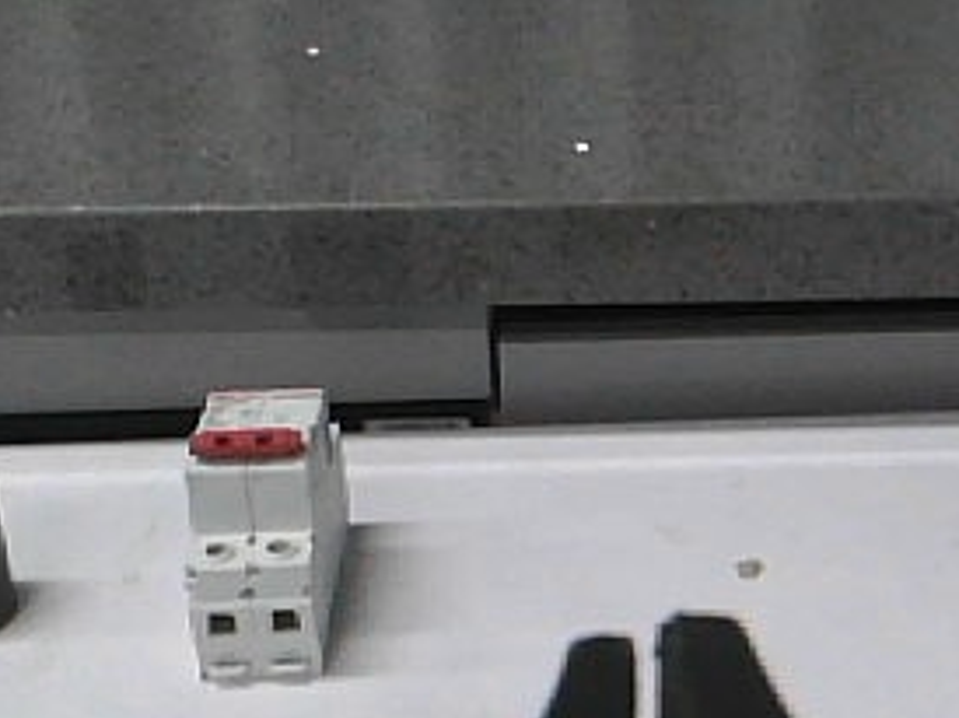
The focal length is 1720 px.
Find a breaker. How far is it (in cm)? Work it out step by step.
Location: (271, 506)
Edges: (267, 390), (267, 677)
Size in pixels = 677 - 390 = 287 px
True size ≈ 8.4 cm
Depth = focal length × true size / size in pixels = 1720 × 8.4 / 287 = 50.3 cm
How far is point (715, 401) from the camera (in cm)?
63.5
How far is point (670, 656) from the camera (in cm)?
11.2
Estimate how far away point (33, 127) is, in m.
0.634
